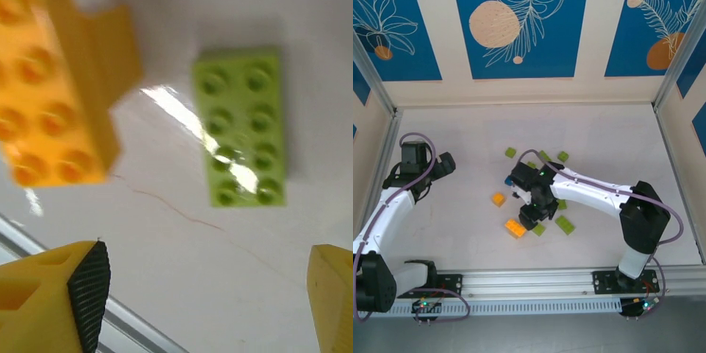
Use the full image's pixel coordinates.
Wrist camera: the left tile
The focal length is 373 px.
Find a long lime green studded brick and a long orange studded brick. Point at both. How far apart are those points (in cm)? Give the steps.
Long lime green studded brick: pixel (240, 129), depth: about 14.1 cm
Long orange studded brick: pixel (34, 80), depth: about 10.2 cm
Difference across the image: about 6.3 cm
Depth difference = 14.1 - 10.2 = 3.9 cm
Straight-line distance = sqrt(difference across the image^2 + depth difference^2) = sqrt(6.3^2 + 3.9^2) = 7.4 cm
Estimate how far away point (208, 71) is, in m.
0.134
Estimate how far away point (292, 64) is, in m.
0.148
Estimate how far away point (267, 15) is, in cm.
14.2
